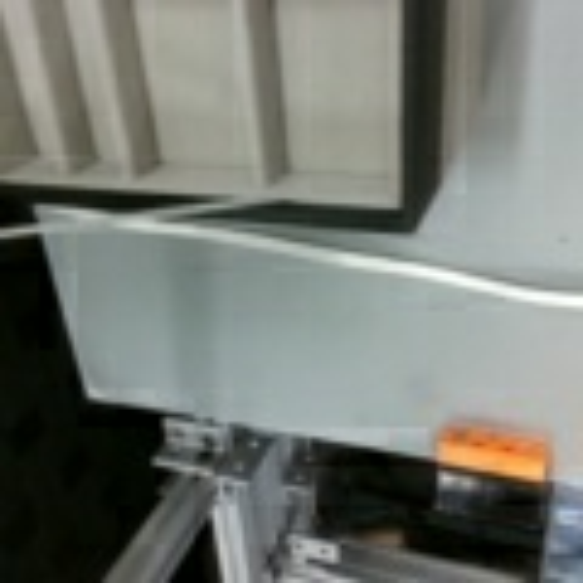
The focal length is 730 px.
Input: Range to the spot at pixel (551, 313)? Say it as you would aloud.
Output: Thirty-six centimetres
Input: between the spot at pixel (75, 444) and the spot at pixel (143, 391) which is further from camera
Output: The spot at pixel (75, 444)
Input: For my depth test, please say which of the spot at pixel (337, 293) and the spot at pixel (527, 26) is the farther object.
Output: The spot at pixel (337, 293)
